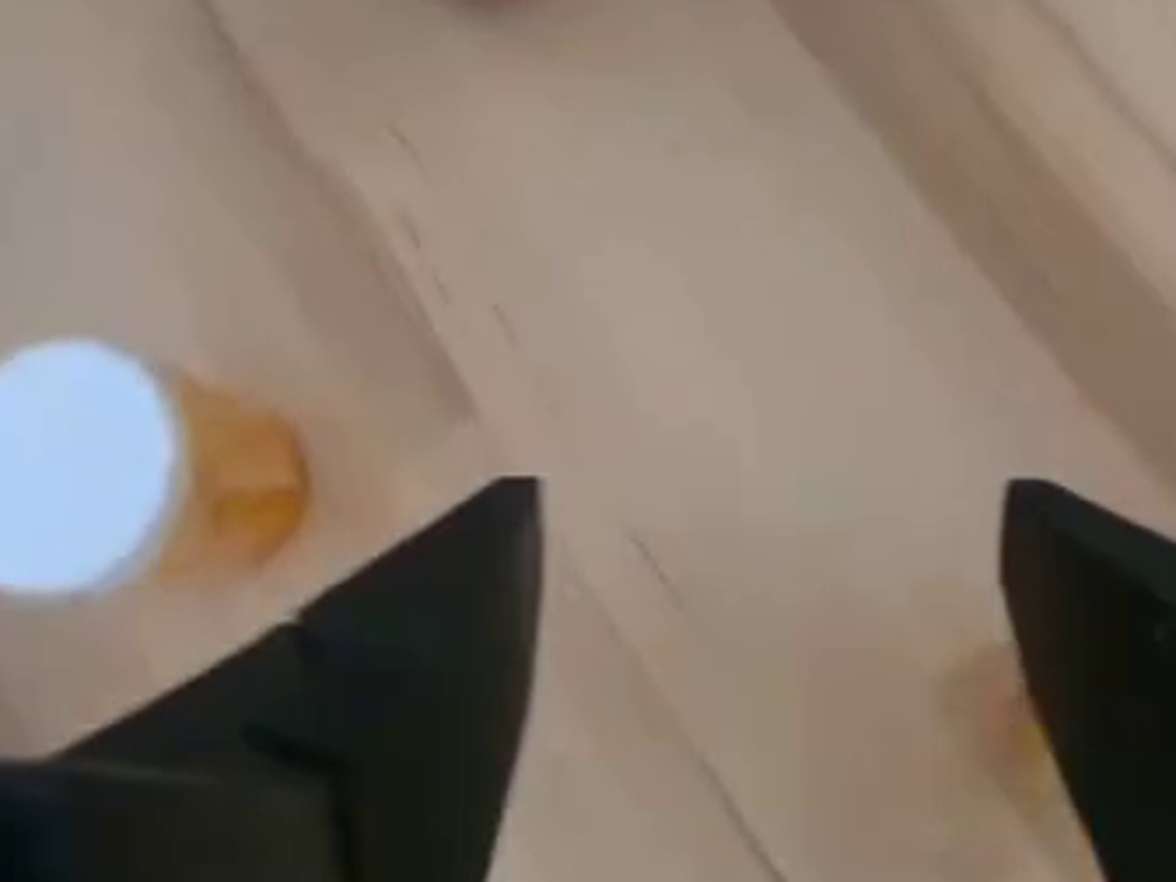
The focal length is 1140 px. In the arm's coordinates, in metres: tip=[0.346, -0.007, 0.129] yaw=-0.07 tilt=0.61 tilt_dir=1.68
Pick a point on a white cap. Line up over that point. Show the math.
White cap: pixel (61, 456)
Spot straight below the gripper: (812, 565)
Gap right in the image: about -0.127 m
Gap up in the image: about 0.015 m
Image right, in the arm's axes = (cos(yaw), sin(yaw)) = (cos(-0.07), sin(-0.07)) = (0.998, -0.070)
Image up, in the arm's axes = (-sin(yaw), cos(yaw)) = (0.070, 0.998)
Move = gap right * image right + gap up * image up = -0.127 * (0.998, -0.070) + 0.015 * (0.070, 0.998) = (-0.126, 0.024) m
Target = tip + move = (0.346, -0.007) + (-0.126, 0.024) = (0.220, 0.017) m
Distance to move = sqrt((-0.126)^2 + 0.024^2) = 0.128 m
Lined up to begin with (within 0.02 m)? 0.128 >= 0.02, so no
